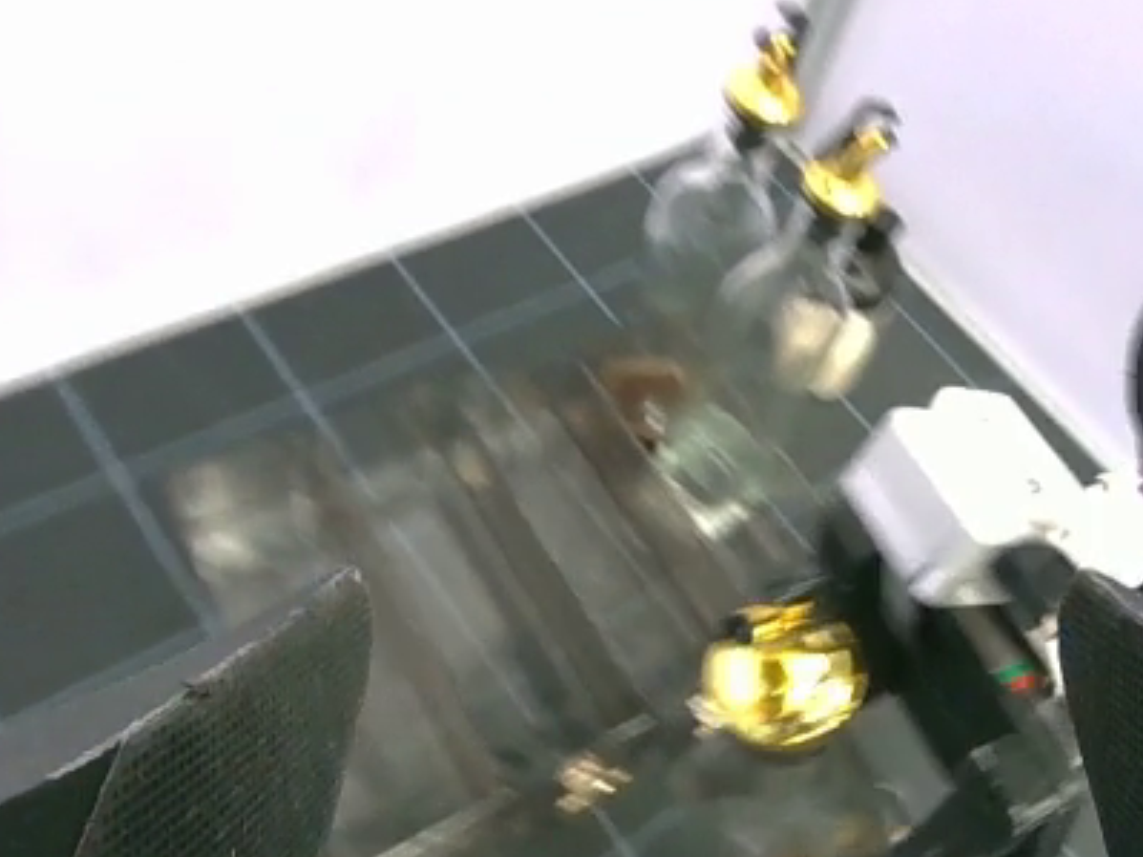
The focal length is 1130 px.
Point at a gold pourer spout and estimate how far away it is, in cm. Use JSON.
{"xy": [840, 187], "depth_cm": 50.0}
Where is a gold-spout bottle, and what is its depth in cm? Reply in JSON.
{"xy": [789, 801], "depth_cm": 30.2}
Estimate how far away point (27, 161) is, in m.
0.548
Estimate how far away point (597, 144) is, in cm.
84.9
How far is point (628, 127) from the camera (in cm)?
85.9
